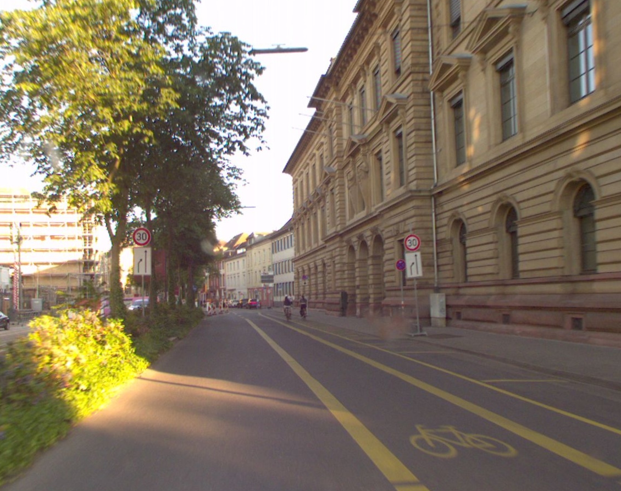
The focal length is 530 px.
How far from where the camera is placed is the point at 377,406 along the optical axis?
7.25m

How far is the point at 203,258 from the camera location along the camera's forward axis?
36818 millimetres

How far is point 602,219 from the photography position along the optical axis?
46.4 feet

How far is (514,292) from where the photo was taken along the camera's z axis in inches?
729

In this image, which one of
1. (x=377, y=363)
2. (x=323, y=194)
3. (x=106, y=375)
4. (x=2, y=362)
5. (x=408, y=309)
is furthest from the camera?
(x=323, y=194)

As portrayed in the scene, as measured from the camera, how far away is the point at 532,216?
1692 centimetres

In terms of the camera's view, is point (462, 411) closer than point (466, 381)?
Yes

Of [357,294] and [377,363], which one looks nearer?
[377,363]

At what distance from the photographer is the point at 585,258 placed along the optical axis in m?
15.6

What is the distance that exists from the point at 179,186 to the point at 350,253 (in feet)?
58.9

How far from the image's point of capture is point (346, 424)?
6.23 metres

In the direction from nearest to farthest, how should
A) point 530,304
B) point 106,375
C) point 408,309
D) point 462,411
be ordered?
point 462,411 < point 106,375 < point 530,304 < point 408,309

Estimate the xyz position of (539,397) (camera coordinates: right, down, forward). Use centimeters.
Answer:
(342, 229, 824)

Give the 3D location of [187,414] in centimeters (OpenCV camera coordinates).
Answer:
(-163, 218, 668)

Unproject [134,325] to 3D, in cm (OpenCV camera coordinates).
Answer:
(-477, 212, 1383)

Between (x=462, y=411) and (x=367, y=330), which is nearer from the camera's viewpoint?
(x=462, y=411)

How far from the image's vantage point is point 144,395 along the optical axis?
7.97 metres

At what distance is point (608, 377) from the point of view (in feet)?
30.9

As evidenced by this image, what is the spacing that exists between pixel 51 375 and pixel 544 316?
1384 centimetres

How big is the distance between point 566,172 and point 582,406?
30.5ft

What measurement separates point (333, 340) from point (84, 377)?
1193 cm

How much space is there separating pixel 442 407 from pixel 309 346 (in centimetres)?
900

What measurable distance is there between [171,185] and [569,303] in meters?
13.9
